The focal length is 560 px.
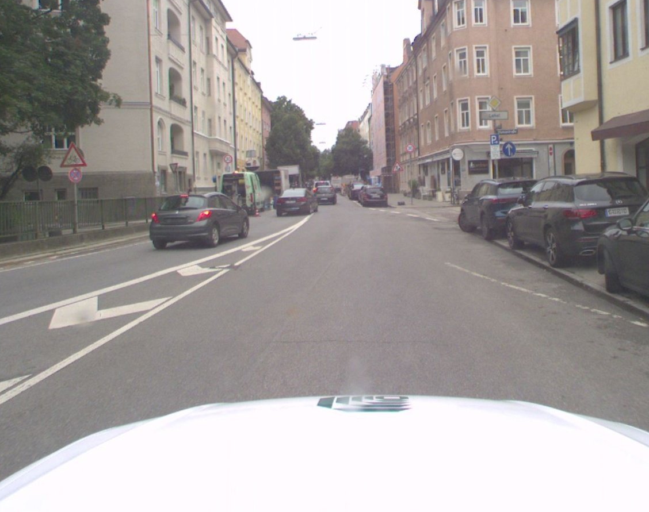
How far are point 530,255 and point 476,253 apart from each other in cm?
114

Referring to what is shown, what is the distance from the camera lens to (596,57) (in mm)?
18178

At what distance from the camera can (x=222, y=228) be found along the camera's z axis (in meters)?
15.4

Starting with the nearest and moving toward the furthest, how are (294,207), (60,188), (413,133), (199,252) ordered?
1. (199,252)
2. (294,207)
3. (60,188)
4. (413,133)

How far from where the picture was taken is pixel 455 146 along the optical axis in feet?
120

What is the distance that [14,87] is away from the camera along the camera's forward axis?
16.2 m

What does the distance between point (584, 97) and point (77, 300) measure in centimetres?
1747

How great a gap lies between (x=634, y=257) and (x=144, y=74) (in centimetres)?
3098

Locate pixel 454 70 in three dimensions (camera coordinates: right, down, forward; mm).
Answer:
(8814, -12282, 35779)

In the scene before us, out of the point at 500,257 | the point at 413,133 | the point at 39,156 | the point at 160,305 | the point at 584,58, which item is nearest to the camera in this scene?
the point at 160,305

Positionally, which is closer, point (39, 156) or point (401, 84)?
point (39, 156)

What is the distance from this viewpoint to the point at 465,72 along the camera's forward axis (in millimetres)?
39149

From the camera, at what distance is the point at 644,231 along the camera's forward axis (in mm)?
6413

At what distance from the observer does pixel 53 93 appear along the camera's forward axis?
17352mm

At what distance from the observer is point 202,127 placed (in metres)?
46.1

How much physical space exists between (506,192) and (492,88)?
23.3 m

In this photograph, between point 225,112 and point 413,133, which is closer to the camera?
point 225,112

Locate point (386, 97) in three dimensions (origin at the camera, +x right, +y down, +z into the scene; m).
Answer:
(8.33, -20.80, 71.70)

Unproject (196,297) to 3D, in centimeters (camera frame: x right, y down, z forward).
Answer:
(-178, 54, 814)

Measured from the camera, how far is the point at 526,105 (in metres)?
36.2

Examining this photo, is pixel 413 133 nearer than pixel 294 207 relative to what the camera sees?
No

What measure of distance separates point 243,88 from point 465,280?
211 feet

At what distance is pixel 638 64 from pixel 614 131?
2153mm
